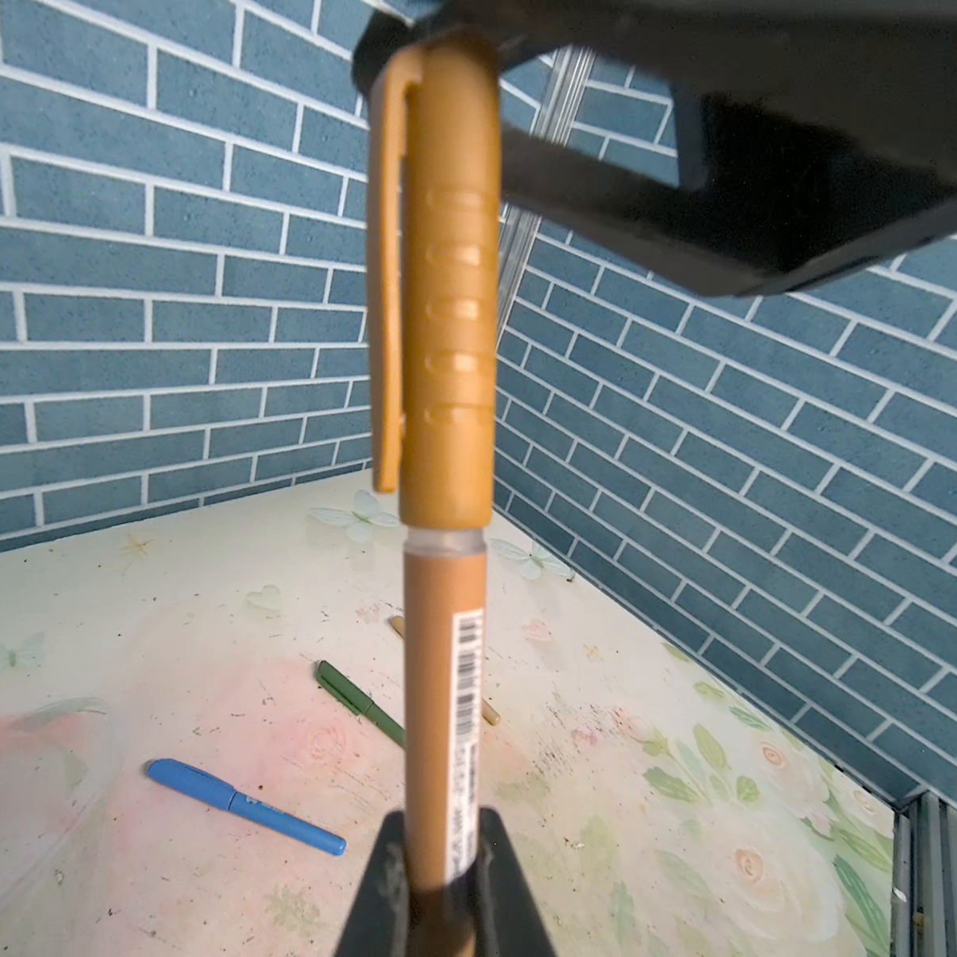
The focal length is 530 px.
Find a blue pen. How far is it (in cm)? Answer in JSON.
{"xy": [179, 775], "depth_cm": 36.1}
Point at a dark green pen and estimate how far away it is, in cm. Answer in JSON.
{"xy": [327, 675], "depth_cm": 46.2}
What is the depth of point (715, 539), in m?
0.68
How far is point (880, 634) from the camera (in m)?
0.59
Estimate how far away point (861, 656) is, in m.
0.61
